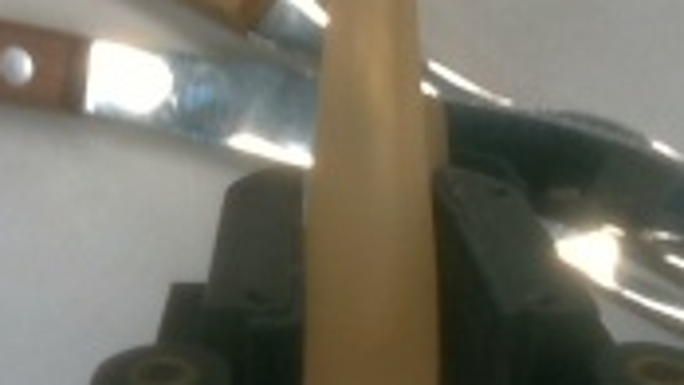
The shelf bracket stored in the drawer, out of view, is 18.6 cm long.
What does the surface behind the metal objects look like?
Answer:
It is a plain, pale grey or off-white surface.
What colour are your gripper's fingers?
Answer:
Dark grey or black
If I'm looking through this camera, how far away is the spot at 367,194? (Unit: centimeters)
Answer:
About 8.2 centimeters.
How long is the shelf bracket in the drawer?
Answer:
The shelf bracket in the drawer is 18.6 cm long.
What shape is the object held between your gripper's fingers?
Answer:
Long, straight and narrow
